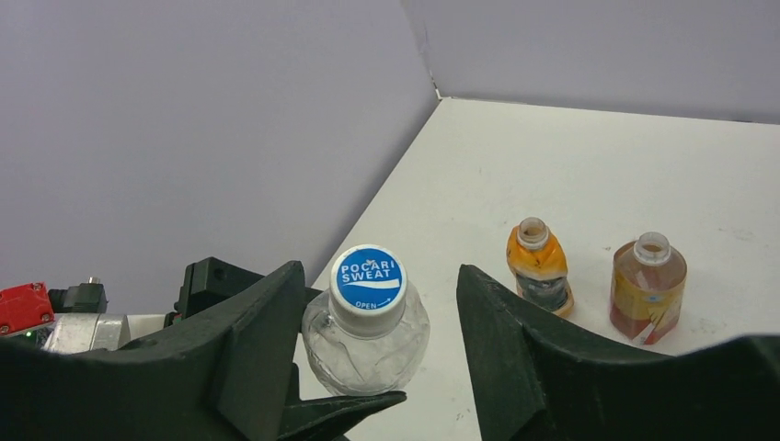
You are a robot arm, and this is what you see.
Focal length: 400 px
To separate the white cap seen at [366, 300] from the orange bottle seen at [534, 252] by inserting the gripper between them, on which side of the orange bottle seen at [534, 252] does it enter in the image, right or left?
Left

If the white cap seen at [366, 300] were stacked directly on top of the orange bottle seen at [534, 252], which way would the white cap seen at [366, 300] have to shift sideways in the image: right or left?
Right

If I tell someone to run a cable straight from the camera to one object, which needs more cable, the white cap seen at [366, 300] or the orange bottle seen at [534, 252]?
The orange bottle

